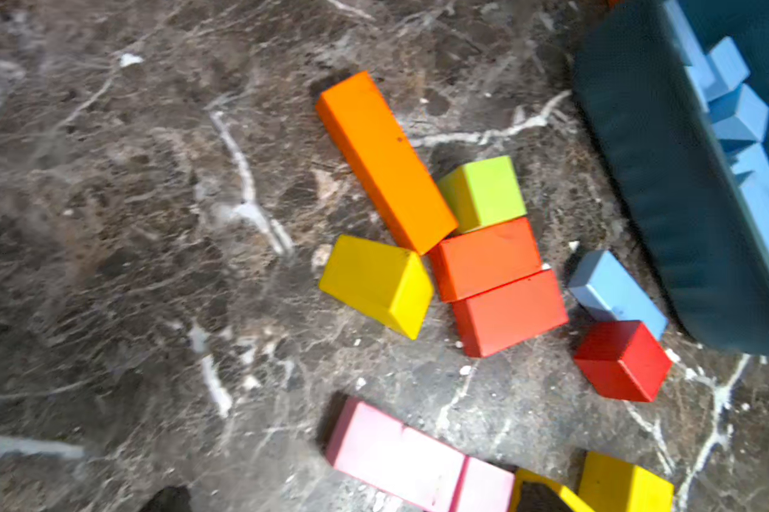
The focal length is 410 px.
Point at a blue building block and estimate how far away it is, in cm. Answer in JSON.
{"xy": [602, 284], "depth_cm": 23.5}
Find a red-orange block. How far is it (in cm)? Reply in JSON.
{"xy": [622, 360], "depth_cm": 21.3}
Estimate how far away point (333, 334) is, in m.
0.196
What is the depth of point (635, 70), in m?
0.224
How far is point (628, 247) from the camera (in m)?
0.269
